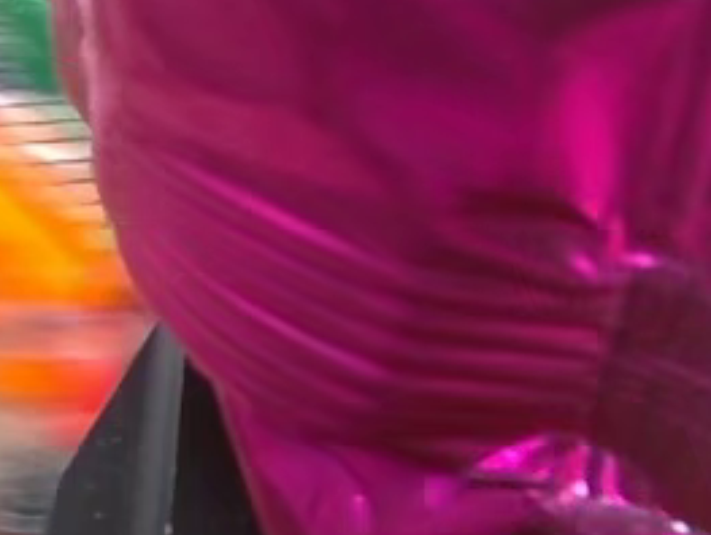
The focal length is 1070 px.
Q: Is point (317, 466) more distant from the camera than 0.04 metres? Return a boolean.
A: true
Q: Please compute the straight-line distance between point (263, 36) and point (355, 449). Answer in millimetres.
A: 26 millimetres
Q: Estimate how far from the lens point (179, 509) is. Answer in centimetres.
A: 6.6 centimetres
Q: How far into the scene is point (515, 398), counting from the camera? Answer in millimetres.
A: 66 millimetres
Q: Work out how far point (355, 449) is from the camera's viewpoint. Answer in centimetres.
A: 6.6 centimetres
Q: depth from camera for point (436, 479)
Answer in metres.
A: 0.066 metres
